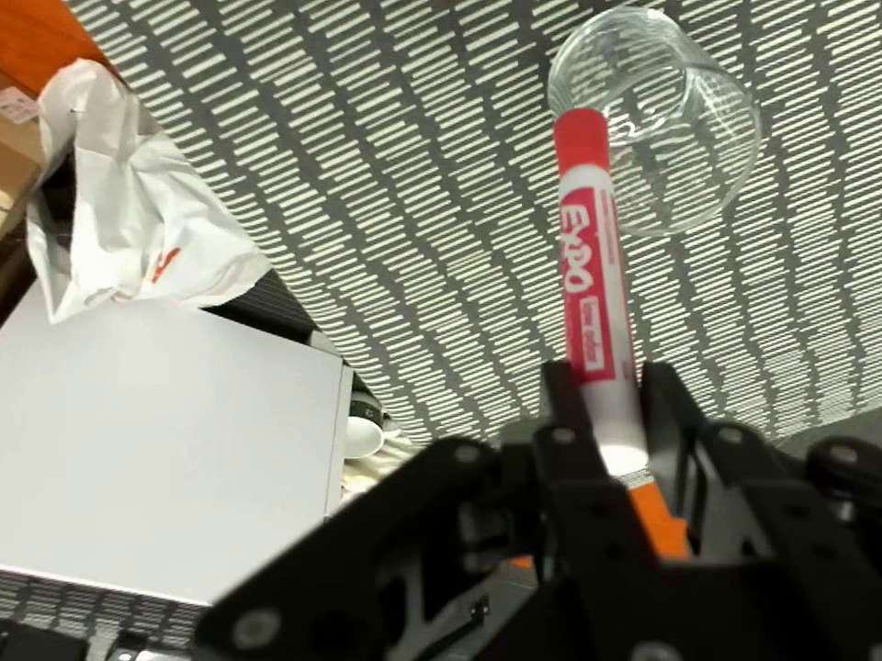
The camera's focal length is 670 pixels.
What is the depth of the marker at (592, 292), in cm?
18.4
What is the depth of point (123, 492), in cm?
77.5
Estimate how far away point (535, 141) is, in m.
0.376
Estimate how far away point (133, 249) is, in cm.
79.1
